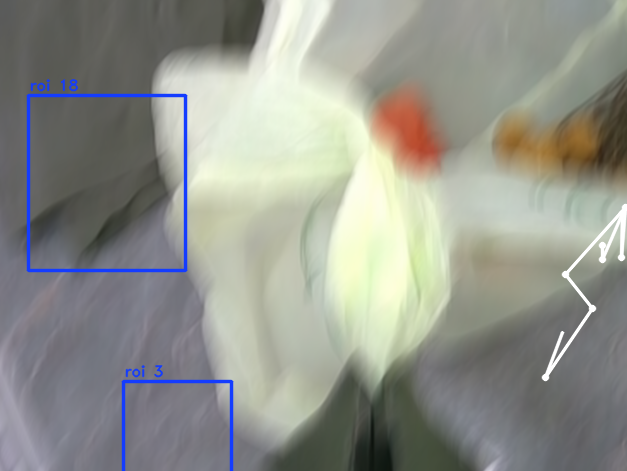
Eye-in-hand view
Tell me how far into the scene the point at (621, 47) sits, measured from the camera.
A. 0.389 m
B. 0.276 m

A

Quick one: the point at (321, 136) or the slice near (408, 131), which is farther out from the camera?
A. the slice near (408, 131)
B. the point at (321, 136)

A

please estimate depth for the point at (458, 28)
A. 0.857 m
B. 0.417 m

B

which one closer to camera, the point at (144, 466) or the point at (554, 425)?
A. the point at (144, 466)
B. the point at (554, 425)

B

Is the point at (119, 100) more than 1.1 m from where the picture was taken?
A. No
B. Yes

A

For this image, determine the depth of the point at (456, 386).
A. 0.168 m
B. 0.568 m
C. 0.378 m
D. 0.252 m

C

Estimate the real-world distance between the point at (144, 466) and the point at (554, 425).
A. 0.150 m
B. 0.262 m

B

